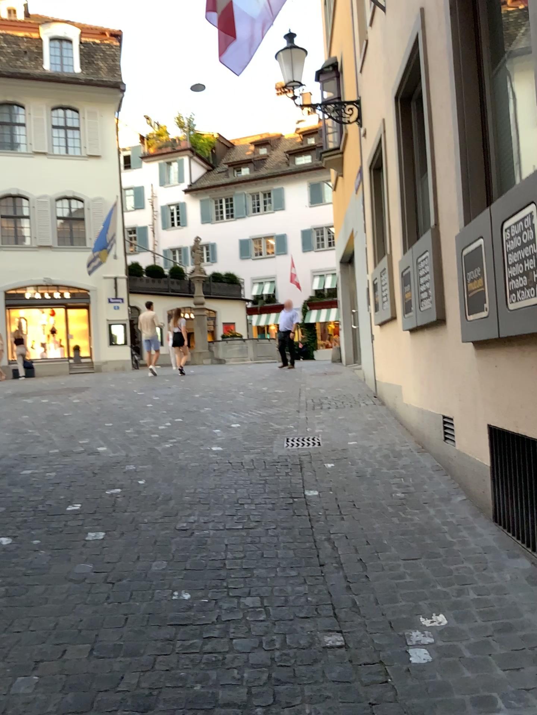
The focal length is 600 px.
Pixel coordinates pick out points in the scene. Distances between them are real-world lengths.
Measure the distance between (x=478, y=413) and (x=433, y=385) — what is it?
3.85 feet

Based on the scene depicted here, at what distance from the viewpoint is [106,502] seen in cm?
416

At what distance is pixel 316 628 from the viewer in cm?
254

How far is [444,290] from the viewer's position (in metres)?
4.22

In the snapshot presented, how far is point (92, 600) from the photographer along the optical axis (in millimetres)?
2805

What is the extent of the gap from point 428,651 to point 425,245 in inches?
129

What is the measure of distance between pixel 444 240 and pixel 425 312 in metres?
0.89

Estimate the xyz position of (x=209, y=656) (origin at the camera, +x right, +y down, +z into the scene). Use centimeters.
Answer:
(-23, 121, 236)

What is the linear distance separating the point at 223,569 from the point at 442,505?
159 centimetres

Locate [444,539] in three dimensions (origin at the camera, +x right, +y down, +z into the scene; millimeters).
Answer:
(1001, 1070, 3375)

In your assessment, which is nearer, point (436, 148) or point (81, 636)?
point (81, 636)

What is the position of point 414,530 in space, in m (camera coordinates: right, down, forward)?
(0.87, 1.07, 3.53)

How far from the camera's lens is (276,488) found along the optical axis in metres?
4.48

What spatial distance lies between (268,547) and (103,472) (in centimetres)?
202

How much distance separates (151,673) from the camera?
7.42 ft

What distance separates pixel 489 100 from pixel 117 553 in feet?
11.5

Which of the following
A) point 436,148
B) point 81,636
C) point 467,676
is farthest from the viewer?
point 436,148

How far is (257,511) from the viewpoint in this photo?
13.1 feet

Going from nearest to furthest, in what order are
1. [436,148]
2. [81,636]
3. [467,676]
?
[467,676] < [81,636] < [436,148]

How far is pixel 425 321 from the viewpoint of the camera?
16.0 feet

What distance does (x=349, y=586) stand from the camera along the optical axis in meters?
2.89

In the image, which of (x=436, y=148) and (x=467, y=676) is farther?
(x=436, y=148)
